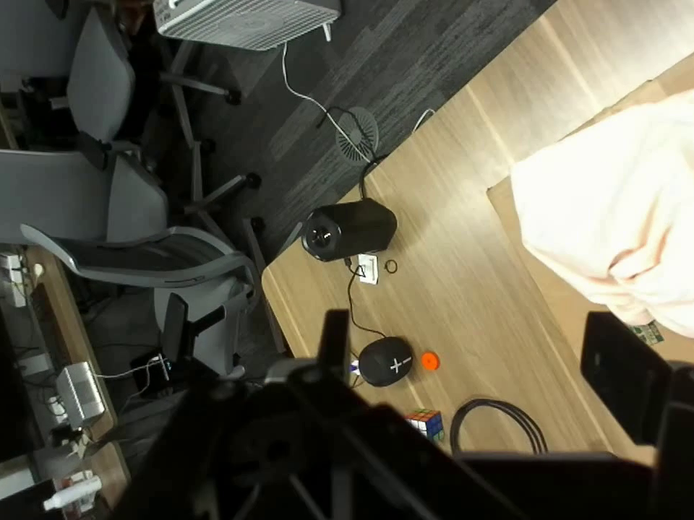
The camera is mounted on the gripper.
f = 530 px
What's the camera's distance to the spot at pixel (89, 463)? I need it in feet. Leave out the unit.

8.6

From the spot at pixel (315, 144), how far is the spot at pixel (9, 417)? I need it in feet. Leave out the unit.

6.3

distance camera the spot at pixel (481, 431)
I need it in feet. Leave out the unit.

3.4

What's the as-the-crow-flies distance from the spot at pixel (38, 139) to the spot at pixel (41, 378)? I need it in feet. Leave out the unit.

3.9

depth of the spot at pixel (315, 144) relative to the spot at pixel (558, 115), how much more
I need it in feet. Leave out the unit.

4.7

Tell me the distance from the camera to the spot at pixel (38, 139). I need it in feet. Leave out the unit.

8.6

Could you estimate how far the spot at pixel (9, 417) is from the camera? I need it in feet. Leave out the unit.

8.4

